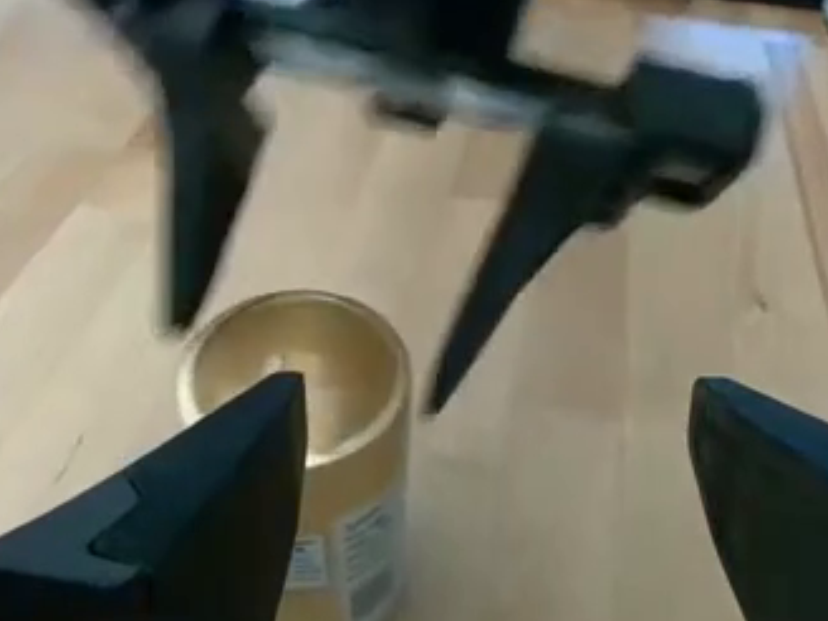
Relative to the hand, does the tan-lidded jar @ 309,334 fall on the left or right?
Left
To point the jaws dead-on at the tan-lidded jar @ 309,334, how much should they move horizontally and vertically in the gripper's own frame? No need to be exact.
Left: 4 cm / down: 4 cm
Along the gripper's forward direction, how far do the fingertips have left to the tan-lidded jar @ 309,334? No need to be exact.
11 cm
